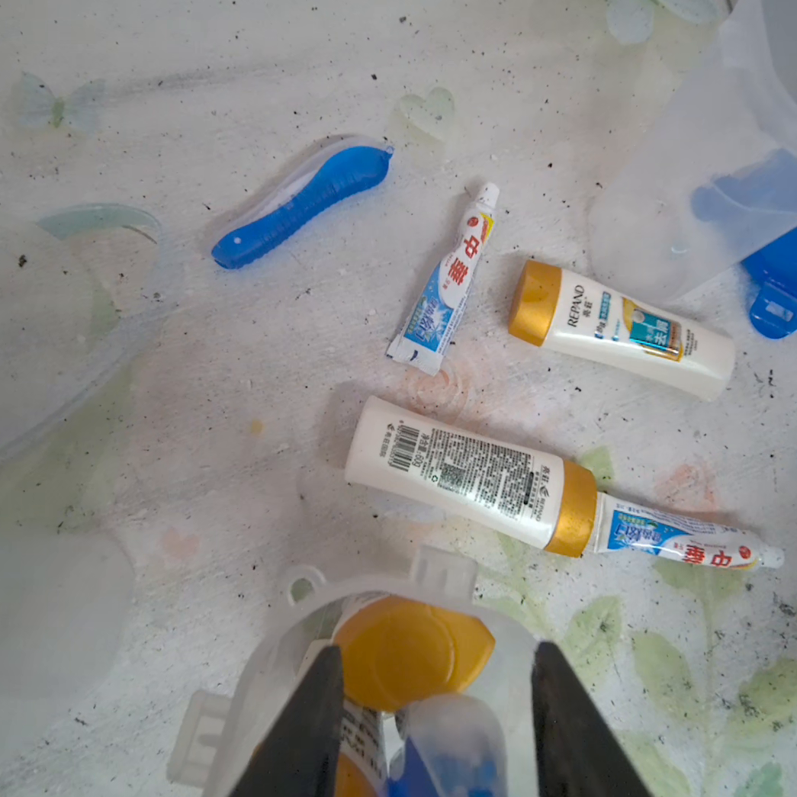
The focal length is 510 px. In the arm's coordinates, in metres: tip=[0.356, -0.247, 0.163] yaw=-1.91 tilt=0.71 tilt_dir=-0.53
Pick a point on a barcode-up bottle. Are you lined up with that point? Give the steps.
Barcode-up bottle: at (465, 470)
Spot straight below the gripper: (423, 636)
Offset right in the picture ≈ 0.030 m
Offset up in the picture ≈ 0.045 m
Picture right, in the arm's axes = (cos(yaw), sin(yaw)) = (cos(-1.91), sin(-1.91)) = (-0.333, -0.943)
Picture up, in the arm's axes = (-sin(yaw), cos(yaw)) = (0.943, -0.333)
Move = offset right × picture right + offset up × picture up = 0.030 × (-0.333, -0.943) + 0.045 × (0.943, -0.333) = (0.032, -0.043) m
Target = tip + move = (0.356, -0.247) + (0.032, -0.043) = (0.388, -0.290) m
Length of the move = √(0.032² + (-0.043)²) = 0.054 m
Lined up (within 0.02 m)? 0.054 ≥ 0.02, so no
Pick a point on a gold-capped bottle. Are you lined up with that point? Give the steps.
Gold-capped bottle: at (403, 658)
Spot straight below the gripper: (423, 636)
Offset right in the picture ≈ -0.005 m
Offset up in the picture ≈ -0.004 m
Picture right, in the arm's axes = (cos(yaw), sin(yaw)) = (cos(-1.91), sin(-1.91)) = (-0.333, -0.943)
Picture up, in the arm's axes = (-sin(yaw), cos(yaw)) = (0.943, -0.333)
Move = offset right × picture right + offset up × picture up = -0.005 × (-0.333, -0.943) + (-0.004) × (0.943, -0.333) = (-0.002, 0.006) m
Target = tip + move = (0.356, -0.247) + (-0.002, 0.006) = (0.354, -0.241) m
Length of the move = √((-0.002)² + 0.006²) = 0.006 m
Lined up (within 0.02 m)? 0.006 < 0.02, so yes
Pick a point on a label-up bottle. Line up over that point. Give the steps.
Label-up bottle: at (623, 331)
Spot straight below the gripper: (423, 636)
Offset right in the picture ≈ 0.111 m
Offset up in the picture ≈ 0.111 m
Picture right, in the arm's axes = (cos(yaw), sin(yaw)) = (cos(-1.91), sin(-1.91)) = (-0.333, -0.943)
Picture up, in the arm's axes = (-sin(yaw), cos(yaw)) = (0.943, -0.333)
Move = offset right × picture right + offset up × picture up = 0.111 × (-0.333, -0.943) + 0.111 × (0.943, -0.333) = (0.068, -0.142) m
Target = tip + move = (0.356, -0.247) + (0.068, -0.142) = (0.424, -0.389) m
Length of the move = √(0.068² + (-0.142)²) = 0.157 m
Lined up to begin with (within 0.02 m)? 0.157 ≥ 0.02, so no
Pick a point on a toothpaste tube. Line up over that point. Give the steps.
Toothpaste tube: at (686, 544)
Spot straight below the gripper: (423, 636)
Offset right in the picture ≈ 0.139 m
Offset up in the picture ≈ 0.014 m
Picture right, in the arm's axes = (cos(yaw), sin(yaw)) = (cos(-1.91), sin(-1.91)) = (-0.333, -0.943)
Picture up, in the arm's axes = (-sin(yaw), cos(yaw)) = (0.943, -0.333)
Move = offset right × picture right + offset up × picture up = 0.139 × (-0.333, -0.943) + 0.014 × (0.943, -0.333) = (-0.033, -0.136) m
Target = tip + move = (0.356, -0.247) + (-0.033, -0.136) = (0.323, -0.383) m
Length of the move = √((-0.033)² + (-0.136)²) = 0.140 m
Lined up to begin with (within 0.02 m)? 0.140 ≥ 0.02, so no
